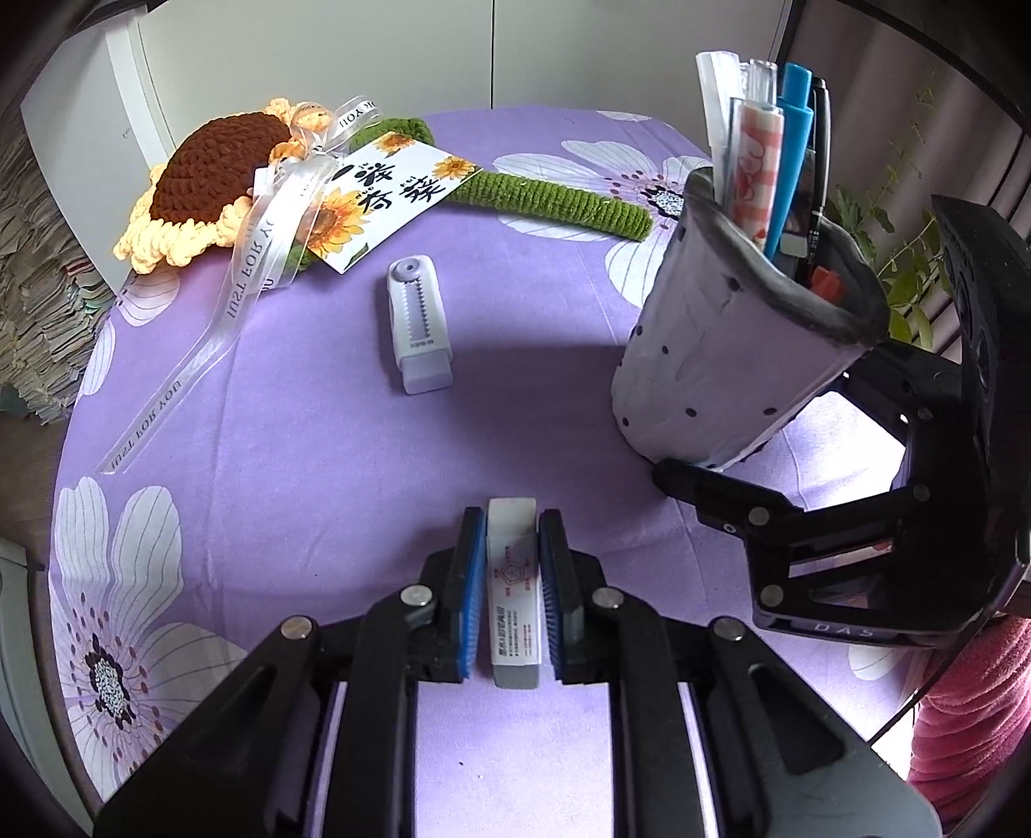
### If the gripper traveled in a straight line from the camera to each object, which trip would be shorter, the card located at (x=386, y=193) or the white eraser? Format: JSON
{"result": "the white eraser"}

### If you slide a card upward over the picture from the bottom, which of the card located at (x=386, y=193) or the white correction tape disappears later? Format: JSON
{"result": "the card"}

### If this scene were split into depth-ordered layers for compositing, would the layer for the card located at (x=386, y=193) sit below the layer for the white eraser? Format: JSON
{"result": "yes"}

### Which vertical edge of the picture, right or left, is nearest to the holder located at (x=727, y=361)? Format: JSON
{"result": "right"}

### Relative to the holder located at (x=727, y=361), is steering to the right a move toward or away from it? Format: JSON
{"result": "toward"}

